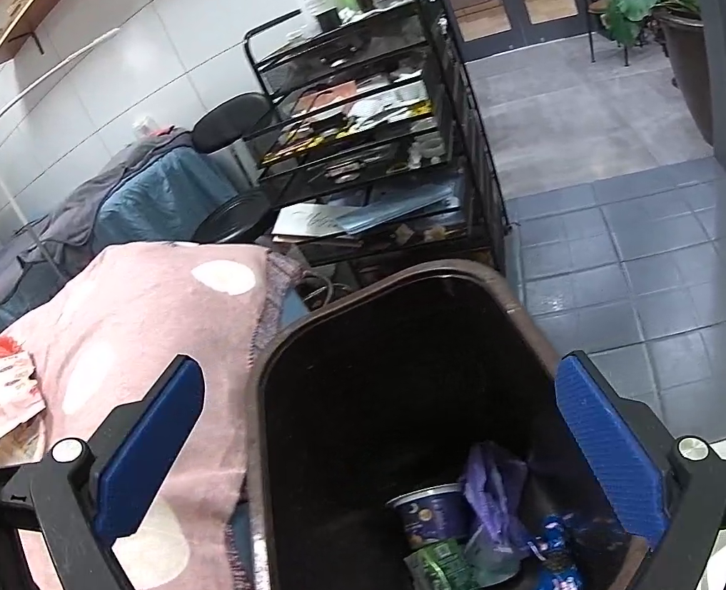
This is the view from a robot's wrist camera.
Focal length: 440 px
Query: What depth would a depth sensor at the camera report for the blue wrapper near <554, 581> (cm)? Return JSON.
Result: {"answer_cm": 33.7}
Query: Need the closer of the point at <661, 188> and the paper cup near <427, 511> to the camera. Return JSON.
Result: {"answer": "paper cup near <427, 511>"}
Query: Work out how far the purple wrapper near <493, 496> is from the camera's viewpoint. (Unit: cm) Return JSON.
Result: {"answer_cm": 41.4}
